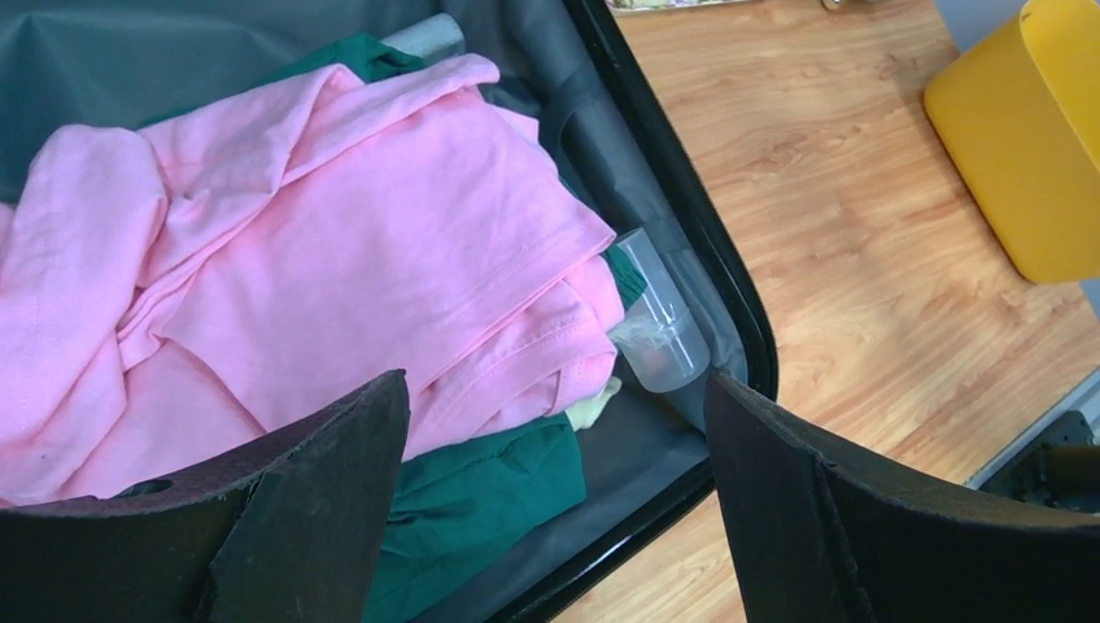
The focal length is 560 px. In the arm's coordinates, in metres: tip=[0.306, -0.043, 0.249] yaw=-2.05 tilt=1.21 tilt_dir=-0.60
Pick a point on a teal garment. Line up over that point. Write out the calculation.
Teal garment: at (487, 487)
Going straight down, the gripper lands at: (472, 425)
Offset right in the image ≈ 0.012 m
Offset up in the image ≈ -0.027 m
Image right, in the arm's axes = (cos(yaw), sin(yaw)) = (cos(-2.05), sin(-2.05)) = (-0.461, -0.887)
Image up, in the arm's axes = (-sin(yaw), cos(yaw)) = (0.887, -0.461)
Move = offset right · image right + offset up · image up = 0.012 · (-0.461, -0.887) + (-0.027) · (0.887, -0.461) = (-0.029, 0.002) m
Target = tip + move = (0.306, -0.043) + (-0.029, 0.002) = (0.277, -0.041) m
Distance to move = √((-0.029)² + 0.002²) = 0.029 m
Already lined up (within 0.02 m)? 0.029 ≥ 0.02, so no
